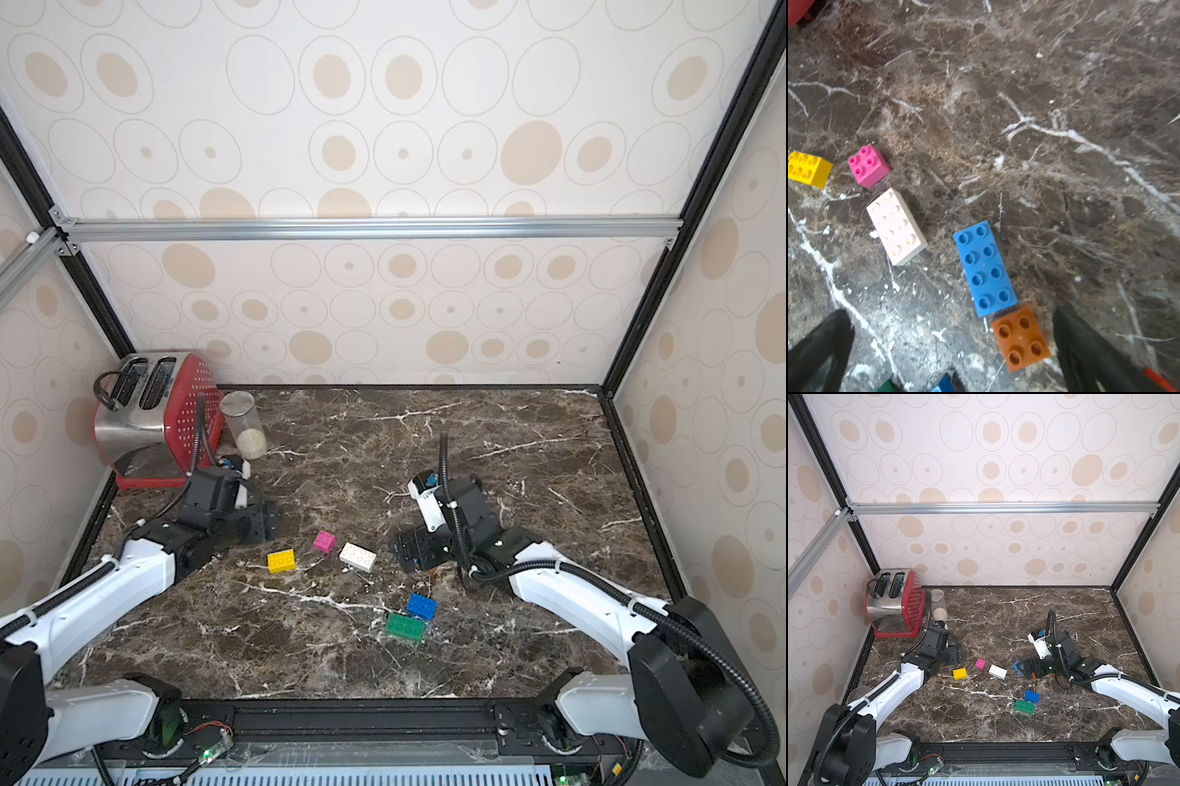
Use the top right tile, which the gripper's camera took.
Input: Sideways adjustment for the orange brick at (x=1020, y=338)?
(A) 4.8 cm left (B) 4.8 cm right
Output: (B)
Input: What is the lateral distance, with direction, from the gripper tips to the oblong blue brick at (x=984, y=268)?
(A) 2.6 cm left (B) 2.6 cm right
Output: (B)
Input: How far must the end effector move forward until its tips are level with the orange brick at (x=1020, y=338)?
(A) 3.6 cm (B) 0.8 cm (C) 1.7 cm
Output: (A)
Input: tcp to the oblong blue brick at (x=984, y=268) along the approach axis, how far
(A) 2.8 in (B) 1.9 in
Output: (A)
